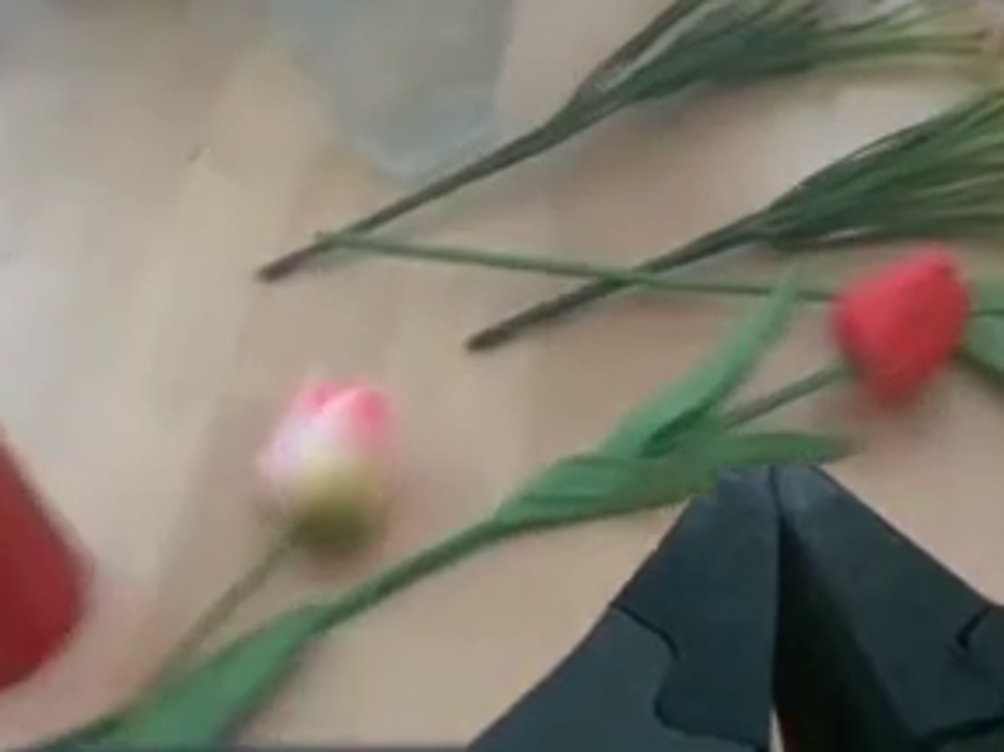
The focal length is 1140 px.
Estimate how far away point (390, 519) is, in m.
0.32
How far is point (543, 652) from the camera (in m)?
0.29
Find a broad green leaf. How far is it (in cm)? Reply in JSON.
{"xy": [1002, 344], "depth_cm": 35.1}
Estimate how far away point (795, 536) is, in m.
0.09
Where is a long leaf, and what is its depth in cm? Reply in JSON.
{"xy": [669, 414], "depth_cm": 32.2}
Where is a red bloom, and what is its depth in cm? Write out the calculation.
Location: (904, 309)
Edge pixels: (848, 357), (967, 298)
Size in pixels = √((967 − 848)² + (357 − 298)²) = 133 px
Actual size ≈ 4.1 cm
Depth = focal length × actual size / size in pixels = 1140 × 4.1 / 133 = 35.1 cm
